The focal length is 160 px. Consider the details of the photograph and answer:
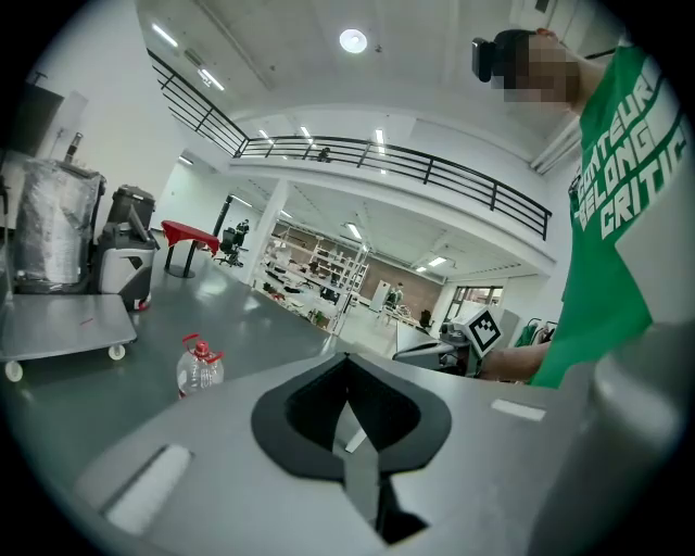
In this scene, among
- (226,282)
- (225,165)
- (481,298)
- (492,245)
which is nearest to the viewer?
(492,245)

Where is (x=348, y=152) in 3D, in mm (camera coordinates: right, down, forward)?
(20, -2542, 2943)

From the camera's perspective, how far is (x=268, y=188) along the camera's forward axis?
15.345ft

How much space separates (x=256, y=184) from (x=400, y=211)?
4812 mm

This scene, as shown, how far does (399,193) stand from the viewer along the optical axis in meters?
2.425

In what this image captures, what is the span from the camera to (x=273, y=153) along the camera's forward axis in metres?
3.508

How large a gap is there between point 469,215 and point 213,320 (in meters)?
3.800

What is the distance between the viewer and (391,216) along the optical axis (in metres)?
3.556

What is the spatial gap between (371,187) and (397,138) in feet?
13.201

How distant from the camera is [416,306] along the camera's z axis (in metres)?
6.816

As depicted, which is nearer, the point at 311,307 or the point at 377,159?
the point at 377,159

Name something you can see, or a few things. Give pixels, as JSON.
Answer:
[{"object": "jug", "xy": [198, 368]}]

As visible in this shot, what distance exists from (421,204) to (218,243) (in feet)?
11.228

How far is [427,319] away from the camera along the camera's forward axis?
21.727ft

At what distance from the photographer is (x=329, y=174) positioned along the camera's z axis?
271.2cm

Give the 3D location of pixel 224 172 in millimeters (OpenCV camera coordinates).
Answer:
(-3466, -2907, 3535)

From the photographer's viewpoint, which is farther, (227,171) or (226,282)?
(227,171)

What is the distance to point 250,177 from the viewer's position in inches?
141.61
